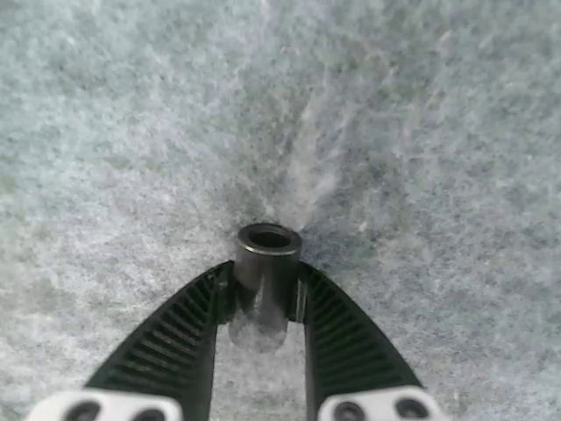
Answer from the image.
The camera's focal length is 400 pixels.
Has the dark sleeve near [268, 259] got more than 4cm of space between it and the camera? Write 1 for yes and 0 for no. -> 1
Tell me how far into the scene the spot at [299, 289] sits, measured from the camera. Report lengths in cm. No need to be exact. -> The spot at [299, 289] sits about 12cm away.
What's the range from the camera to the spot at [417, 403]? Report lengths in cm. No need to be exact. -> Approximately 7cm.
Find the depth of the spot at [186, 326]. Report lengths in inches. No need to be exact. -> 4in or so.
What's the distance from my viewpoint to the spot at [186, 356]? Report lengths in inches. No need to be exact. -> I'd estimate 4in.
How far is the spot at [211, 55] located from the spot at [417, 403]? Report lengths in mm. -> They're about 92mm apart.
